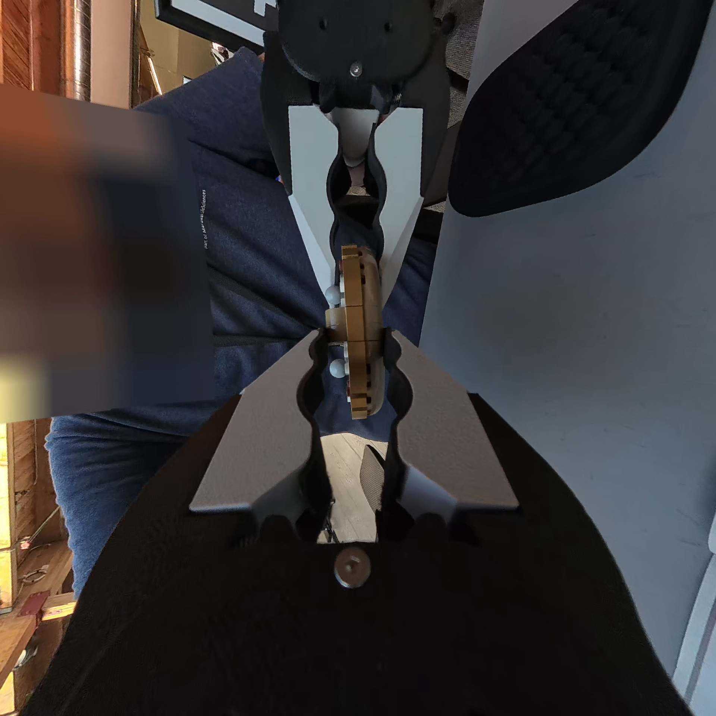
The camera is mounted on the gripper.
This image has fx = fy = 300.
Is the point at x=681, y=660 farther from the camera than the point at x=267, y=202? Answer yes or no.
No
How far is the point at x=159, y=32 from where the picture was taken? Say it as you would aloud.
Four thousand thirty millimetres
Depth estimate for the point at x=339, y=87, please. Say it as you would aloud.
One hundred forty-nine millimetres
